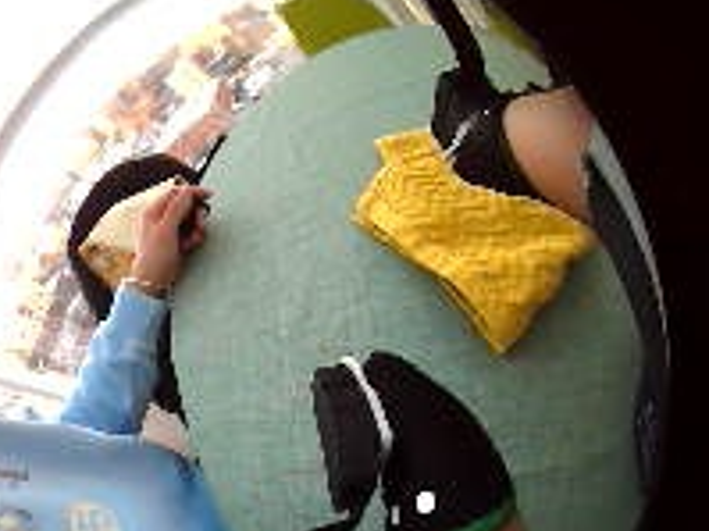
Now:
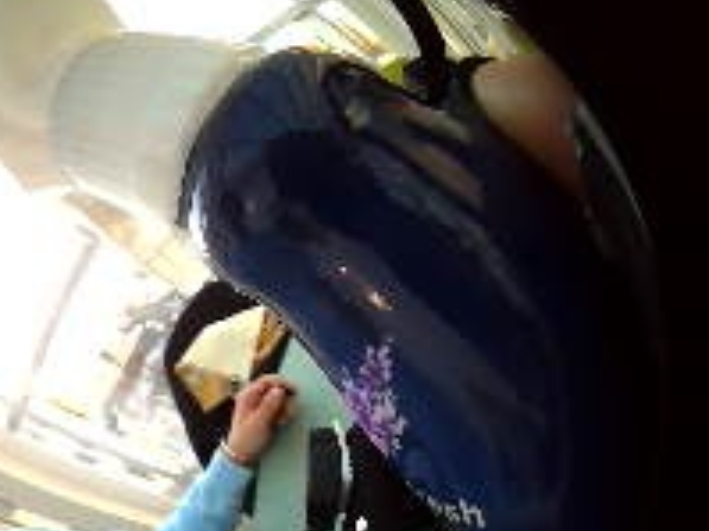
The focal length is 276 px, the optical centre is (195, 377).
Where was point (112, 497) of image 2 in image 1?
hidden
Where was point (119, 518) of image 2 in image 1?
hidden
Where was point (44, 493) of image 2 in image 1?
out of view
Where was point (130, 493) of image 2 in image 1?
hidden
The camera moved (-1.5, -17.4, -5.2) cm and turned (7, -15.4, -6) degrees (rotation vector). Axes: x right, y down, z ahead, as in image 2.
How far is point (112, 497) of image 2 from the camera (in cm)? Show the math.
Same point in image 1: hidden, so can't triangulate
Estimated depth ~ 158.8 cm
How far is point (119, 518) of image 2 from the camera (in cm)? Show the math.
Same point in image 1: hidden, so can't triangulate
Estimated depth ~ 142.7 cm
